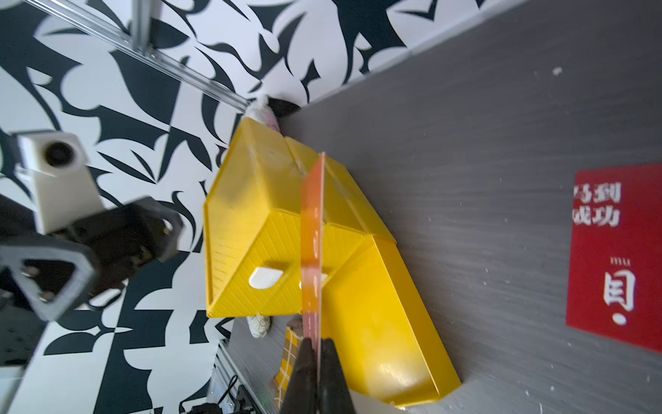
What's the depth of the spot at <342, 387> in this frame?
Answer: 68 mm
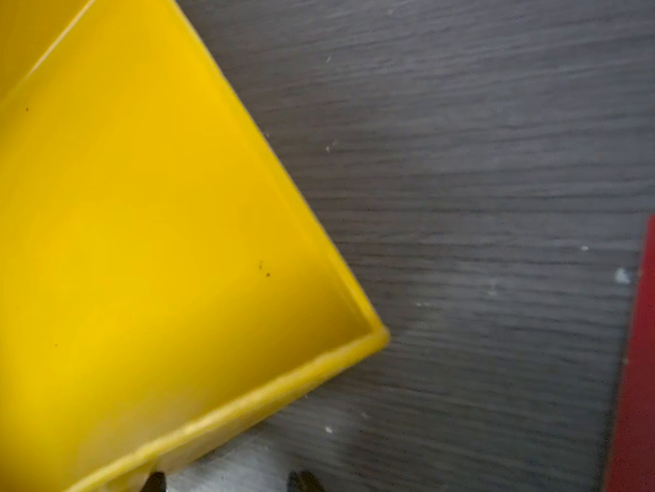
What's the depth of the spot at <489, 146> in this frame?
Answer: 120 mm
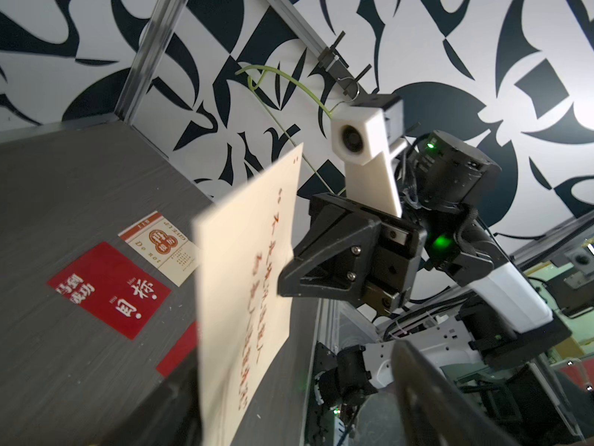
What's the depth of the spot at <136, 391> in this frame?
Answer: 365 mm
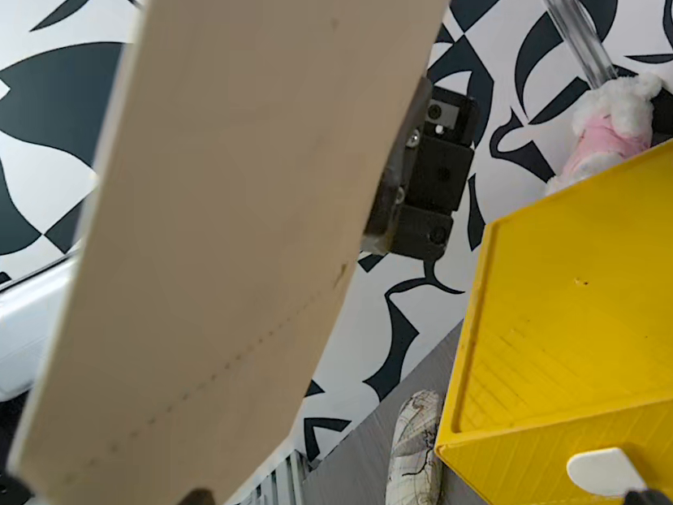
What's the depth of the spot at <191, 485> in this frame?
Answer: 129 mm
